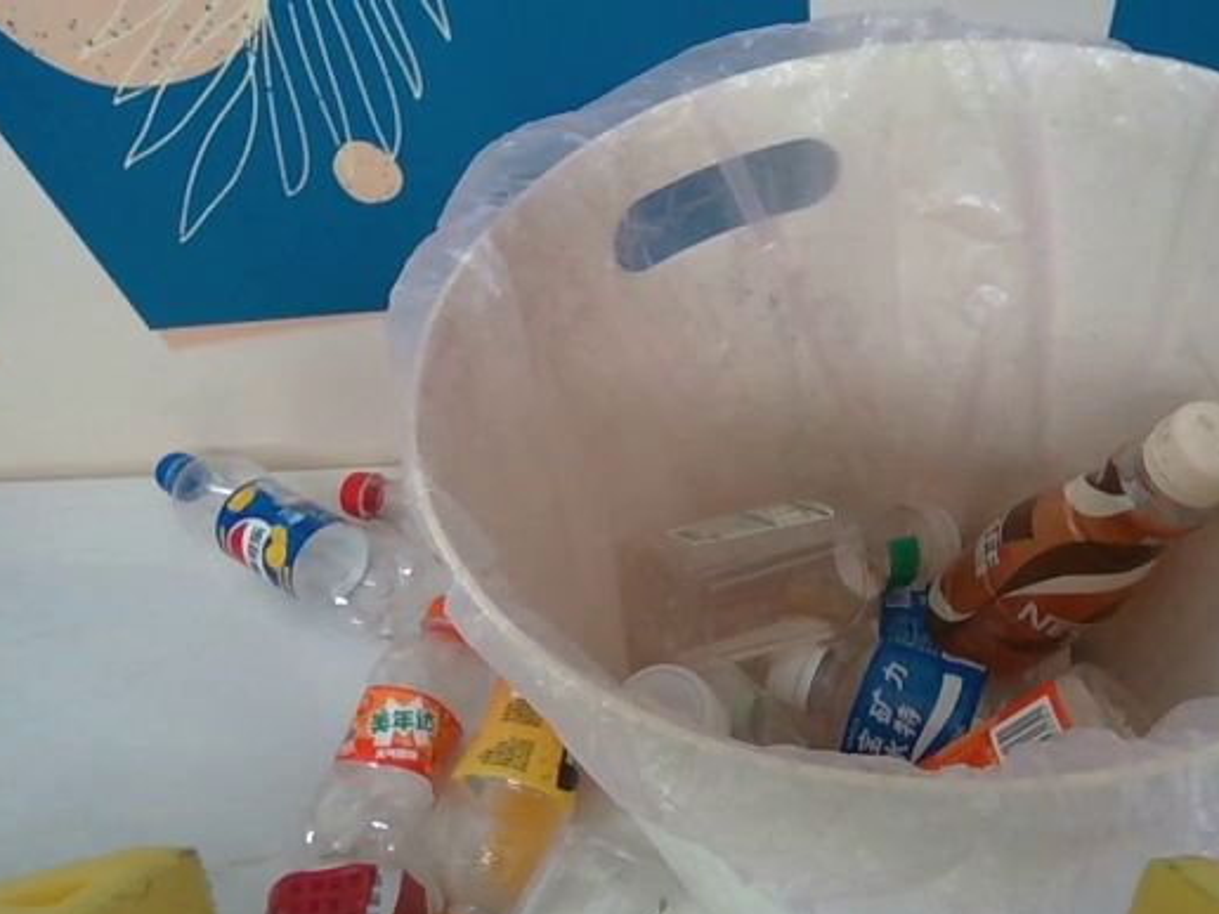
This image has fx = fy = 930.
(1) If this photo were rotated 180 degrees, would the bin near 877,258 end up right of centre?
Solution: no
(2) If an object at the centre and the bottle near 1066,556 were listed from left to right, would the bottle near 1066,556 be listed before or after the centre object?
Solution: after
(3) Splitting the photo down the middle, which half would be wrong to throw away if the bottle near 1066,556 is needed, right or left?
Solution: right
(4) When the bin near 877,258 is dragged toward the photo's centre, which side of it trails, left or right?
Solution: right
